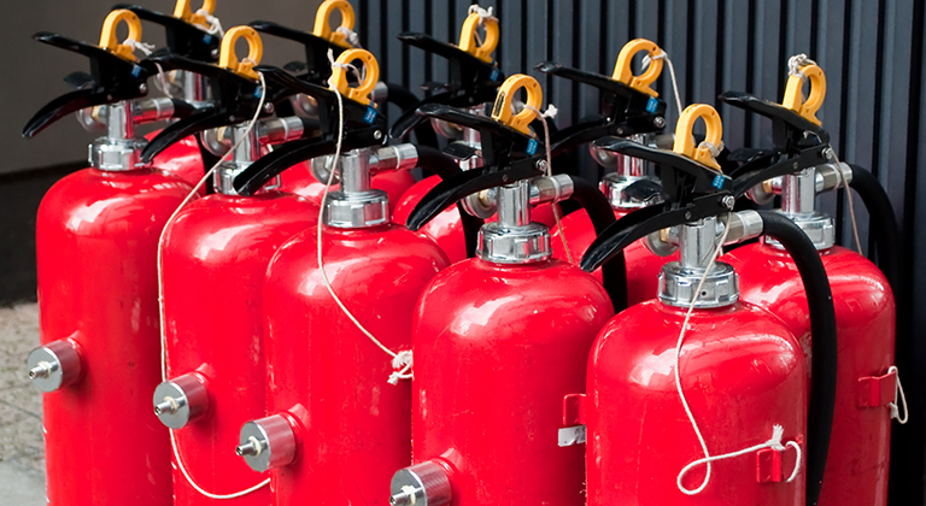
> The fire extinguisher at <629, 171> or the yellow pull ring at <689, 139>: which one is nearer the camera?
Closer: the yellow pull ring
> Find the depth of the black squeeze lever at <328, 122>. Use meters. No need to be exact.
Maybe 1.6 meters.
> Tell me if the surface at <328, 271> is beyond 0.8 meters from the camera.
Yes
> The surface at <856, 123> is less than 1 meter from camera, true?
No
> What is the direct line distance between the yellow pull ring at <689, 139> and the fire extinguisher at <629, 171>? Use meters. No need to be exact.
roughly 0.3 meters
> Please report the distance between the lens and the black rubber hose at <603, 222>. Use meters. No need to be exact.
1.5 meters from the camera.
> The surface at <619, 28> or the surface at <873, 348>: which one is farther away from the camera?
The surface at <619, 28>, I'd say.
